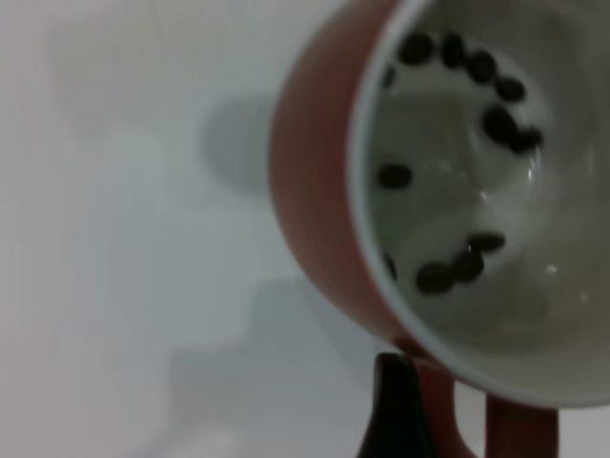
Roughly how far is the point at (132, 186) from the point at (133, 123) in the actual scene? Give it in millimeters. Approximately 19 mm.
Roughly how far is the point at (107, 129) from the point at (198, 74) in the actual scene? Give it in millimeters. Approximately 31 mm.
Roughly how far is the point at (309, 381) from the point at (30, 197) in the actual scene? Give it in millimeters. Approximately 104 mm.
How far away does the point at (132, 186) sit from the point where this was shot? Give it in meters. Looks like 0.176 m.
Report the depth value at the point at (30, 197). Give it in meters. I'd estimate 0.172 m.
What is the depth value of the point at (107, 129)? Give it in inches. About 6.8 in.
